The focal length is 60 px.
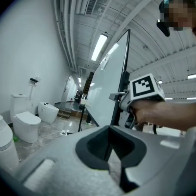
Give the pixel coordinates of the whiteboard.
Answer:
[108,90]

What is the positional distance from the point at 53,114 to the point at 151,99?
202.1 cm

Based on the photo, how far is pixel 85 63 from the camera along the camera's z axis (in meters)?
2.803

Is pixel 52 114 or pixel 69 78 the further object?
pixel 69 78

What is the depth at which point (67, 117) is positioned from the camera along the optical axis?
2.231 meters

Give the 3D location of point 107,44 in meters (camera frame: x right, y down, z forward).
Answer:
(0.230, -1.671, 1.434)

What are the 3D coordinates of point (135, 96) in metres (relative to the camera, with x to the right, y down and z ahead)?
(0.089, -0.003, 0.125)

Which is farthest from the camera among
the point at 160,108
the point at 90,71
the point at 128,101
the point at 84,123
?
the point at 90,71

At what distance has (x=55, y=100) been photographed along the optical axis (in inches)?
102.68

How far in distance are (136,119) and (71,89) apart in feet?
17.894

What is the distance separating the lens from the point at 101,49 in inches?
65.73

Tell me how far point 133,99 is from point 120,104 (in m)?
0.044

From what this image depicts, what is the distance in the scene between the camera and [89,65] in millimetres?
2941

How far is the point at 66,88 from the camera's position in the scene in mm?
3777

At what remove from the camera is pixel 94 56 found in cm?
175.7

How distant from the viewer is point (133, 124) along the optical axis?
13.5 cm

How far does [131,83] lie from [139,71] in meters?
2.666

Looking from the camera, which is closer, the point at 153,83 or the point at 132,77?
the point at 153,83
